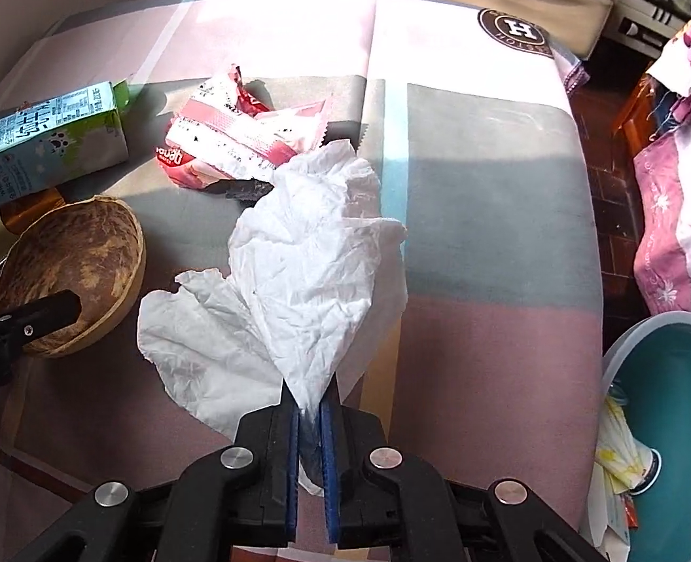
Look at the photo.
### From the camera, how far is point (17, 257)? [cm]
18.2

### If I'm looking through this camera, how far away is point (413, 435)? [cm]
17.8

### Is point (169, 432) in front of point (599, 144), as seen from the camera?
yes

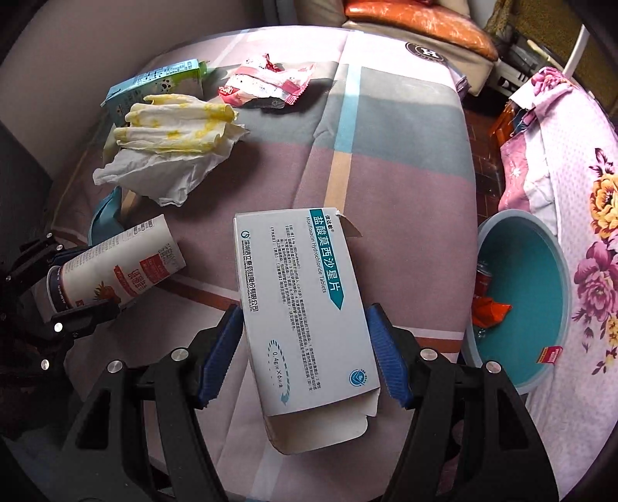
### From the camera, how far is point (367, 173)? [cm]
18.2

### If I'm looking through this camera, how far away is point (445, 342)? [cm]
14.0

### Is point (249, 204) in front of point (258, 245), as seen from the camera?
no

